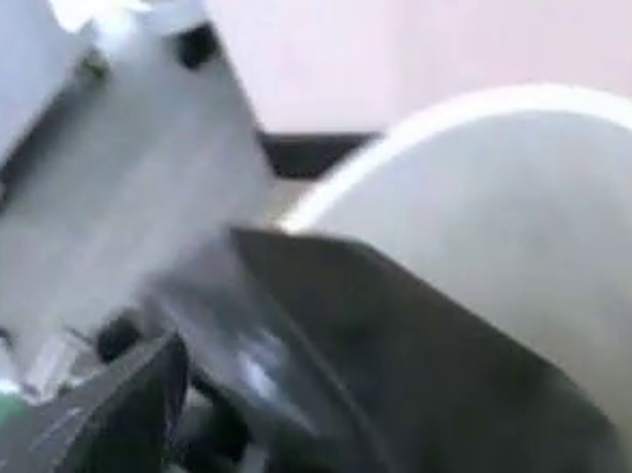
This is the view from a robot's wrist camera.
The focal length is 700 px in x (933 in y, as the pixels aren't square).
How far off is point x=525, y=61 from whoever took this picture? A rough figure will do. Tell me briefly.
The depth of point x=525, y=61 is 65 centimetres.
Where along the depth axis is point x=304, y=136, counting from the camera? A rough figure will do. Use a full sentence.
From where the picture was taken, point x=304, y=136 is about 91 centimetres away.
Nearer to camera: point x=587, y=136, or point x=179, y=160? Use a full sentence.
Comparing point x=587, y=136 with point x=179, y=160, the nearer to the camera is point x=587, y=136.
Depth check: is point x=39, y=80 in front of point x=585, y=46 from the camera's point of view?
no
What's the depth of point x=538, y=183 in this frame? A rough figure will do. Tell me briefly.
Point x=538, y=183 sits 37 centimetres from the camera.
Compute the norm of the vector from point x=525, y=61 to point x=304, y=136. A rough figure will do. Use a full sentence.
The direct distance between point x=525, y=61 and point x=304, y=136 works out to 33 centimetres.
